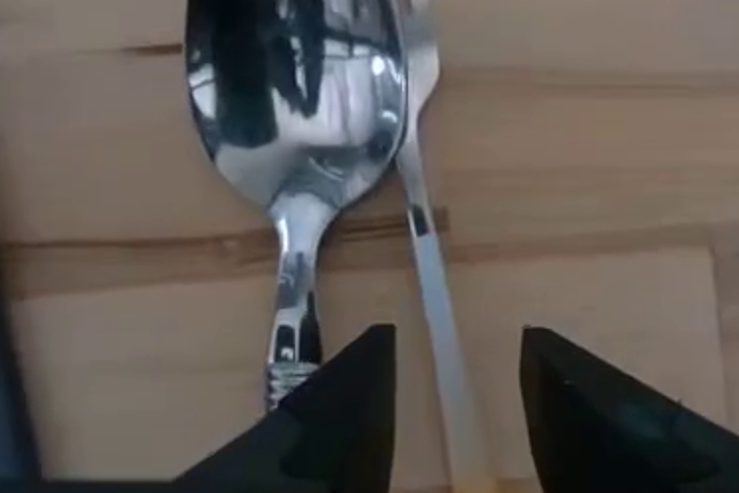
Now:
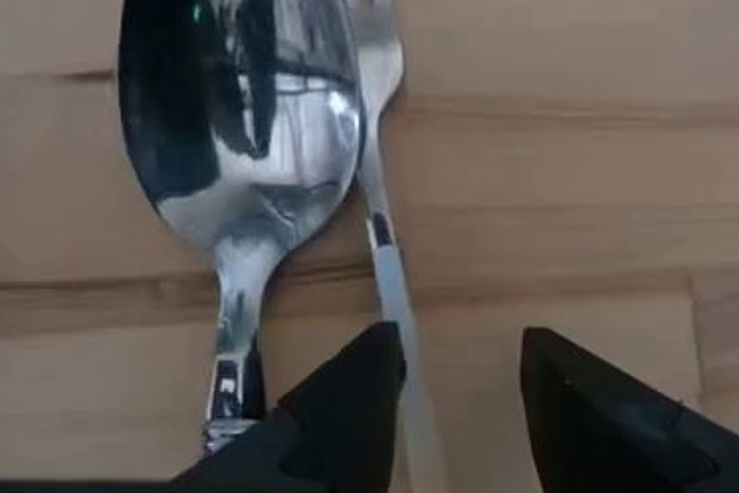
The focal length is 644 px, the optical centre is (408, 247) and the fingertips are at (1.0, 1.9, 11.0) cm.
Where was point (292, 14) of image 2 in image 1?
out of view
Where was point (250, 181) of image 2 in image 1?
[303, 143]
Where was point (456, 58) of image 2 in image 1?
[488, 31]
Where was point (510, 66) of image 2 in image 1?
[536, 40]
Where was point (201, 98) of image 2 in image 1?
[259, 68]
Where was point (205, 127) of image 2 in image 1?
[262, 96]
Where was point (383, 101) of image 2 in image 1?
[422, 101]
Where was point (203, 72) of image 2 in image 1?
[262, 47]
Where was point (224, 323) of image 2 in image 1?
[285, 279]
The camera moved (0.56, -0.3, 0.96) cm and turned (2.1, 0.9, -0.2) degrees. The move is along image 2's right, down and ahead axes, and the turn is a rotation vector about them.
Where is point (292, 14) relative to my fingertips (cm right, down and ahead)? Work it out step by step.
Match in image 1: out of view, so can't triangulate
Estimated depth ~ 9.2 cm
Right of the camera = (x - centre x) * depth / focal length = (292 - 408) * 9.2 / 644 = -1.7 cm
Down from the camera = (y - centre y) * depth / focal length = (14 - 247) * 9.2 / 644 = -3.3 cm
Offset = (right, down, depth) - fingertips = (-1.7, -3.3, 9.2) - (1.0, 1.9, 11.0) = (-2.7, -5.2, -1.8) cm
Between the fingers? no
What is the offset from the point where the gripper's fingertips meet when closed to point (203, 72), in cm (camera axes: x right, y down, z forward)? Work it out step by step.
Match in image 1: (262, 47)
Lens distortion: small
Without the rotation = (262, 47) rotated by (-2.1, -0.9, 0.2) degrees = (254, 71)
Disparity in x = 254 - 203 = 51 px
Pixels from centre = 254 - 408 = -154 px
Depth = (focal length * move right - pixels from centre * move ahead) / disparity = (644 * 0.56 - (-154) * 0.96) / 51 = (360.64 - (-147.84)) / 51 = 508.48 / 51 = 10.0 cm
Right of the camera = (x - centre x) * depth / focal length = (203 - 408) * 10.0 / 644 = -3.2 cm
Down from the camera = (y - centre y) * depth / focal length = (72 - 247) * 10.0 / 644 = -2.7 cm
Offset = (right, down, depth) - fingertips = (-3.2, -2.7, 10.0) - (1.0, 1.9, 11.0) = (-4.2, -4.6, -1.0) cm
Between the fingers? no
